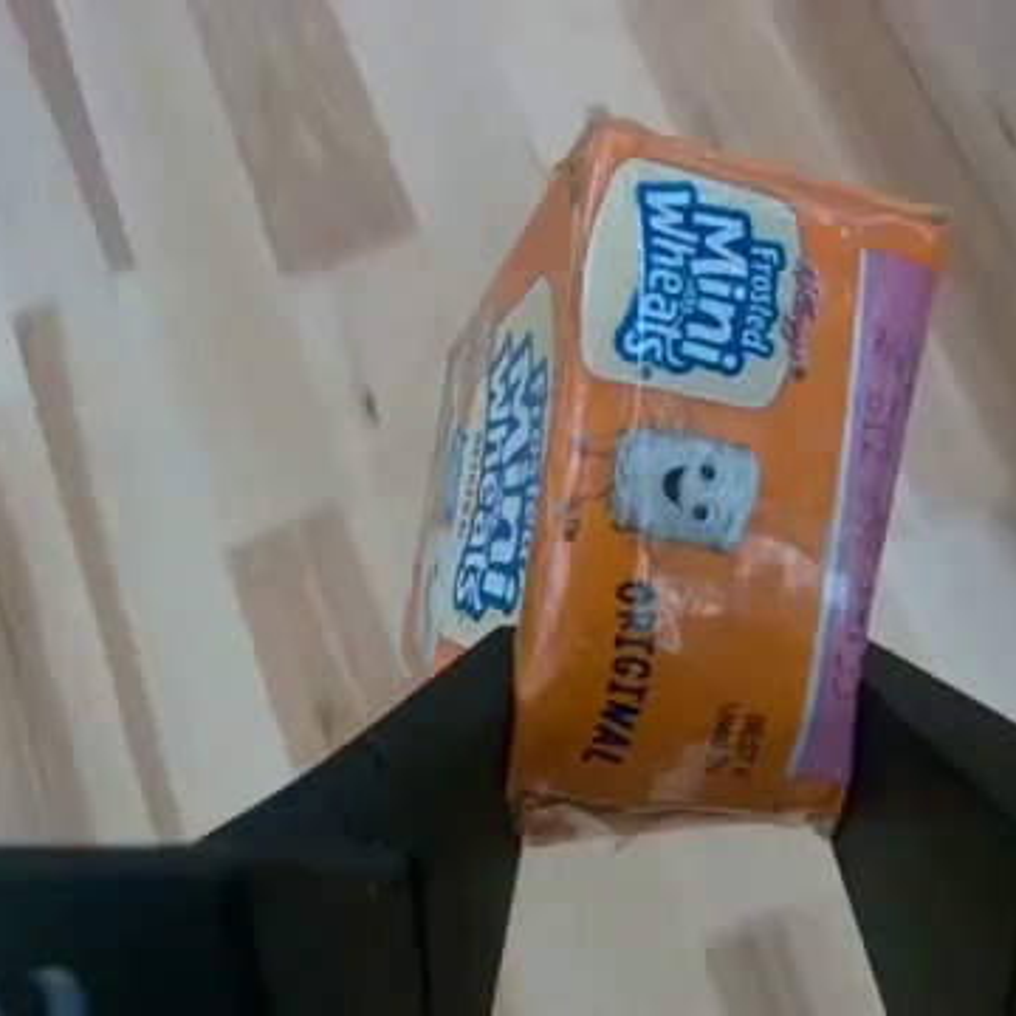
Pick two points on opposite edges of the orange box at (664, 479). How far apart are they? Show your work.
Actual span ≈ 6.6 cm
Edge pixels: (603, 823), (722, 156)
Span in pixels = sqrt((722 - 603)^2 + (823 - 156)^2) = 678 px
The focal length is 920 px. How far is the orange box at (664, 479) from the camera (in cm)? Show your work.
Distance from the camera = focal length * actual span / span in pixels = 920 * 6.6 / 678 = 9.0 cm
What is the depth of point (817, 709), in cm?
8.8
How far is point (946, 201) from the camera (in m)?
0.278
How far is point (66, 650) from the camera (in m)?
0.272
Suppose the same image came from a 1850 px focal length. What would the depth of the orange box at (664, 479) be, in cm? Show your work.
Distance from the camera = focal length * actual span / span in pixels = 1850 * 6.6 / 678 = 18.0 cm
